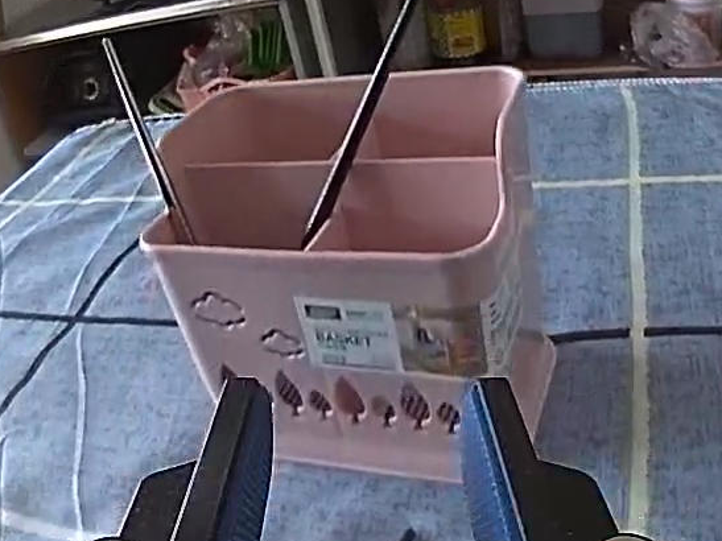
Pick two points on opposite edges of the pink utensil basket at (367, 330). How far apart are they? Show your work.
Physical span ≈ 17.2 cm
Edge pixels: (324, 79), (366, 469)
Span in pixels = √((366 - 324)² + (469 - 79)²) = 392 px
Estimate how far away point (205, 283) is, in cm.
31.6
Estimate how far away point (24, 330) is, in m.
0.488
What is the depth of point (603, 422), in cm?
32.6
